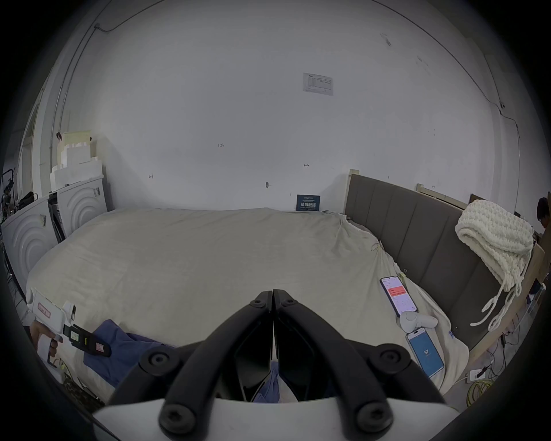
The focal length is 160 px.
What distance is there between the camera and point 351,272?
516mm

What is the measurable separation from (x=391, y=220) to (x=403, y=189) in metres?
0.144

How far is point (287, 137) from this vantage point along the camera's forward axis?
40.73 inches

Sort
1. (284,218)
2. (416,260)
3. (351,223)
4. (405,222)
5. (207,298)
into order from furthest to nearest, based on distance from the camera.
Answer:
(284,218) → (351,223) → (405,222) → (416,260) → (207,298)

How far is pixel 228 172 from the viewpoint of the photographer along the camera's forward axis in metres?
1.103

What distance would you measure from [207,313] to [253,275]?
0.633ft

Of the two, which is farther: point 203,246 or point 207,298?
point 203,246

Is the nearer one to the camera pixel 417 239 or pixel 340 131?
pixel 417 239

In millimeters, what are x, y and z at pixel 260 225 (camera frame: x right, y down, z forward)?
(-85, 27, 878)

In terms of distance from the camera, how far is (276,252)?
636 mm

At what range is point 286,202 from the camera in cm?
120.0

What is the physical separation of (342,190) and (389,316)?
3.297 ft

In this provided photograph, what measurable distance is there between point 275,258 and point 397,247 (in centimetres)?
50.6

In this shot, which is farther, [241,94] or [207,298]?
[241,94]

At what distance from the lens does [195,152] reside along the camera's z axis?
1034 mm

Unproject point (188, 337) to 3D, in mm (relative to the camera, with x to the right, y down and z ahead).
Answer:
(-201, 270, 278)

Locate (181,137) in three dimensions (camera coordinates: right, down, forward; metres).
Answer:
(-0.701, -0.621, 0.985)

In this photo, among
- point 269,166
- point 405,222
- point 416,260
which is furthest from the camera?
point 269,166

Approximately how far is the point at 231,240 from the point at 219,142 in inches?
29.23

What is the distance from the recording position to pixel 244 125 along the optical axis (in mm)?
992

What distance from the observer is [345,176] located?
114.2 centimetres

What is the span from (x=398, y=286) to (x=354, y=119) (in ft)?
3.754

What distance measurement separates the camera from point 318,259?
59.6 centimetres
